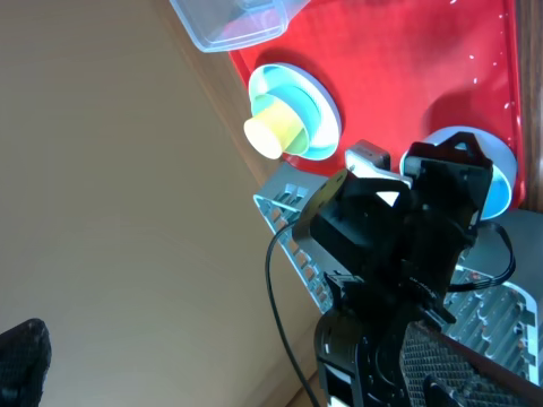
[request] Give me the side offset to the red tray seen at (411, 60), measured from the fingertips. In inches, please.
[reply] About 8.0 in to the right.
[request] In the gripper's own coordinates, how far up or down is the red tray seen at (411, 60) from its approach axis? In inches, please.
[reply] You'd move 1.8 in up.
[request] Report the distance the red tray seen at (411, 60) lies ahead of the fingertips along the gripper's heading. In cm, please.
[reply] That'd be 36.0 cm.
